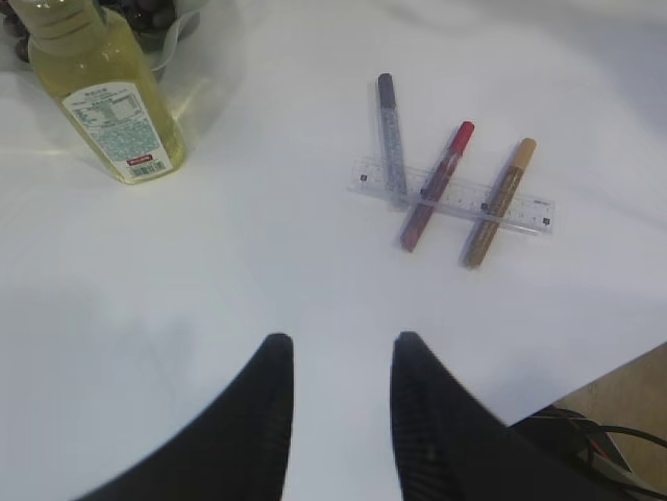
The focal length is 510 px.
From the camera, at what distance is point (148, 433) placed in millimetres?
363

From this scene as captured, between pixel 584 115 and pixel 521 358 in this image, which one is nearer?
pixel 521 358

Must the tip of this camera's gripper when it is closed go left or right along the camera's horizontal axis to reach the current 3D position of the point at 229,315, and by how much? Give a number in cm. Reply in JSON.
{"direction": "left", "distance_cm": 8.2}

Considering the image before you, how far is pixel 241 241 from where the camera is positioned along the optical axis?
414 mm

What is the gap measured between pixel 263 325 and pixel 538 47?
364 mm

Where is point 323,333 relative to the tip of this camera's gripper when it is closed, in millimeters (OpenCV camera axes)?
(-11, 44, 270)

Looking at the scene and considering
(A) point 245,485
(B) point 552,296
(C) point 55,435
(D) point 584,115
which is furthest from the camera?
(D) point 584,115

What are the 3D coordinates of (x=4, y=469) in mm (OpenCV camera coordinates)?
(-226, 161, 353)

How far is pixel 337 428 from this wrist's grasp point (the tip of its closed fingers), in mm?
270

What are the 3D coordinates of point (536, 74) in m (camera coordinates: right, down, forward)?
(0.188, -0.148, 0.481)

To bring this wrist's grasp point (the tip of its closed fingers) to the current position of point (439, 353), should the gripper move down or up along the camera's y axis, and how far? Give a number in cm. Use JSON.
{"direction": "down", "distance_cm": 5.9}

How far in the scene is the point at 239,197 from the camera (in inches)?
16.82

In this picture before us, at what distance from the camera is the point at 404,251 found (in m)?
0.416

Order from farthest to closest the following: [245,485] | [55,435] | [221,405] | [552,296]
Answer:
[552,296] → [55,435] → [221,405] → [245,485]

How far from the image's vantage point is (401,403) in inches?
4.19

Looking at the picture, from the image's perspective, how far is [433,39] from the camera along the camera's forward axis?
491 millimetres

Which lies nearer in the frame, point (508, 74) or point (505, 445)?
point (505, 445)

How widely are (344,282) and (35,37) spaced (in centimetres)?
25.6

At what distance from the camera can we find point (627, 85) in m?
0.480

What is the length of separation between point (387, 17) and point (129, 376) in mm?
391

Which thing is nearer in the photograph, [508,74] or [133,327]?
[133,327]

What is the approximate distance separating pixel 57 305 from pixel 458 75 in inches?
15.37

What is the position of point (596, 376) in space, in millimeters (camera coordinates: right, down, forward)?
(197, 107, 389)

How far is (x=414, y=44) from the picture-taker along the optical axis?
0.489 metres

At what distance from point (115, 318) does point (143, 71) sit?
0.600 ft

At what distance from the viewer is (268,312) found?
0.395 metres

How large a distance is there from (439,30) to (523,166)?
0.161 meters
